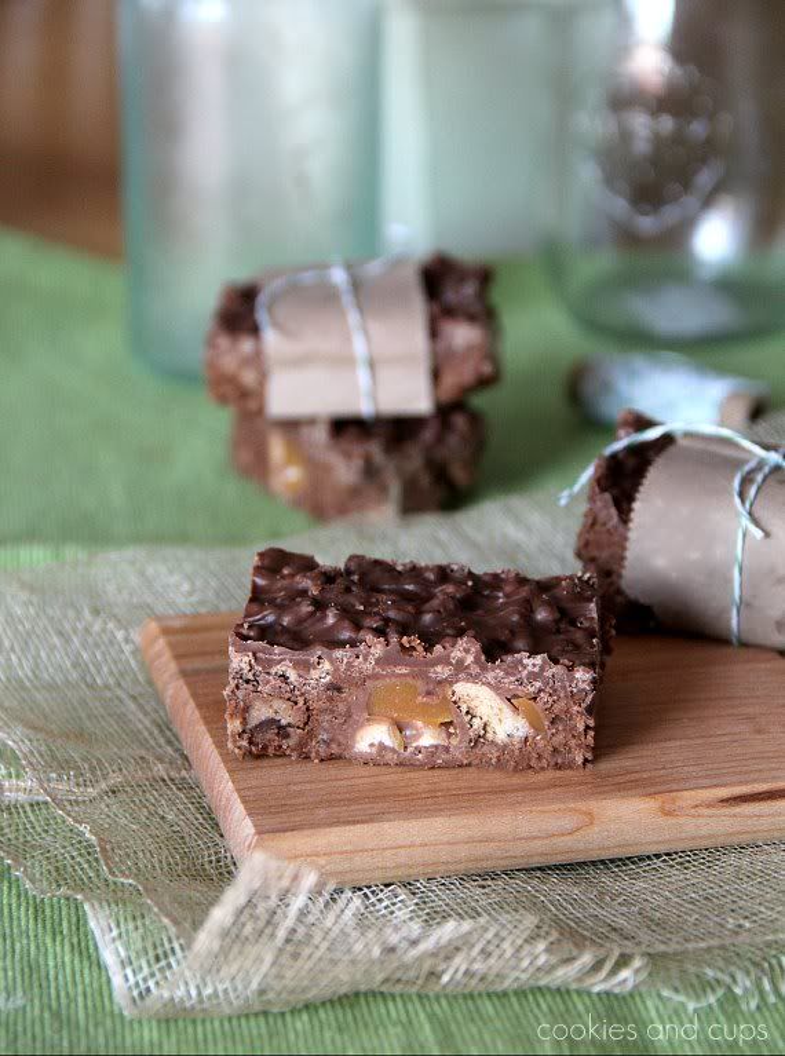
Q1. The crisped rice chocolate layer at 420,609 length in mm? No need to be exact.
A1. 70

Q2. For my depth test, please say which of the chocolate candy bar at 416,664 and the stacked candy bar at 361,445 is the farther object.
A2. stacked candy bar

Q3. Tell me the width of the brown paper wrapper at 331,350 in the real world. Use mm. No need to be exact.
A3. 44

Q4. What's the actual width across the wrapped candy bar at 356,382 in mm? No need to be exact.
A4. 75

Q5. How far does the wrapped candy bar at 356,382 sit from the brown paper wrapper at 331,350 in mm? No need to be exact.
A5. 11

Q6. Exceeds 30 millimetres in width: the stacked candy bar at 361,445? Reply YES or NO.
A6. YES

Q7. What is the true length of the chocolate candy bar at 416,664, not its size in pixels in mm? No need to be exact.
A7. 74

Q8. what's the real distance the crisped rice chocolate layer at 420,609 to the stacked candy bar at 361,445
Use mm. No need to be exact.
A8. 156

